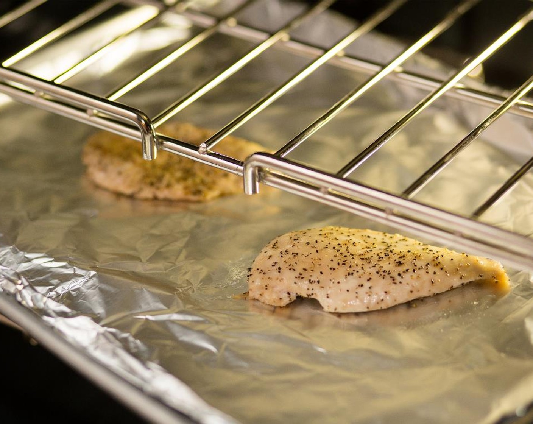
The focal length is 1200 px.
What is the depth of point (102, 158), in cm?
90.0
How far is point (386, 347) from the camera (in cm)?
71.7
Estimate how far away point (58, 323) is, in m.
0.73
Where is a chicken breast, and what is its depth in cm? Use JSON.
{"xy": [360, 269], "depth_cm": 76.0}
